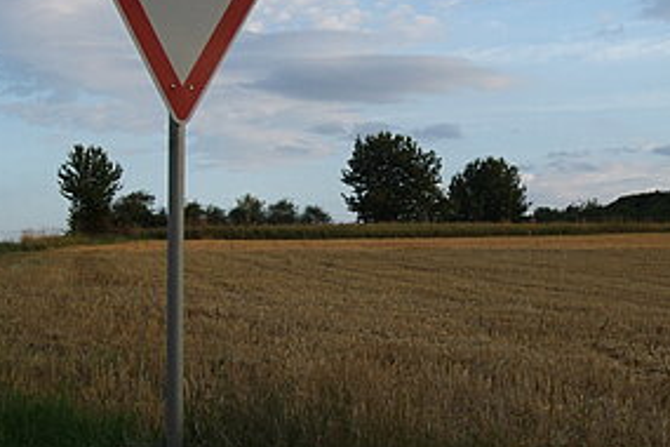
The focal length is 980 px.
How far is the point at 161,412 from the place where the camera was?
733 cm

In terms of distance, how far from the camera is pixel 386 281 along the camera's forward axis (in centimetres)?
2689

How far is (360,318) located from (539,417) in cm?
1044

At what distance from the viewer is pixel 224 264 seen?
35.2 m

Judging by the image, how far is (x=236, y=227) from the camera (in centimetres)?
7348

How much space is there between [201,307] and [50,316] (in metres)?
2.97

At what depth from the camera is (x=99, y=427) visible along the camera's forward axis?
6509 millimetres

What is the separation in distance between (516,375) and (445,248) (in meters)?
42.8

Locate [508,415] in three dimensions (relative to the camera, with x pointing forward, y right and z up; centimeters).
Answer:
(583, 103, -113)

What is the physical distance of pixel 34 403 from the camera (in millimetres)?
7239

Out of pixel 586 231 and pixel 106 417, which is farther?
pixel 586 231

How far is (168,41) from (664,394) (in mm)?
6334

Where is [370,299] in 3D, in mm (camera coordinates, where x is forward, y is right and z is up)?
(20187, 732, -1551)

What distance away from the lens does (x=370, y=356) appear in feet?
37.0

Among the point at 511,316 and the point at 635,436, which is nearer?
the point at 635,436

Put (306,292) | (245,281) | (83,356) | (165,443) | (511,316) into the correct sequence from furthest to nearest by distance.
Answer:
1. (245,281)
2. (306,292)
3. (511,316)
4. (83,356)
5. (165,443)

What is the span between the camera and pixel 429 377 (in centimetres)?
833

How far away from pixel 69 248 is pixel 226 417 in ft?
168

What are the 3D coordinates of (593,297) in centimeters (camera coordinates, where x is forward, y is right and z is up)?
(2127, 563, -161)

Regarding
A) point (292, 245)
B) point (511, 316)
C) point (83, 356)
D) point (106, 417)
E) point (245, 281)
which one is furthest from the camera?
point (292, 245)

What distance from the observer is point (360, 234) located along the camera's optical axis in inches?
2810

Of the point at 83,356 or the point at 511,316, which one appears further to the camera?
the point at 511,316

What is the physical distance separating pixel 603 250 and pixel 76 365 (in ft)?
135
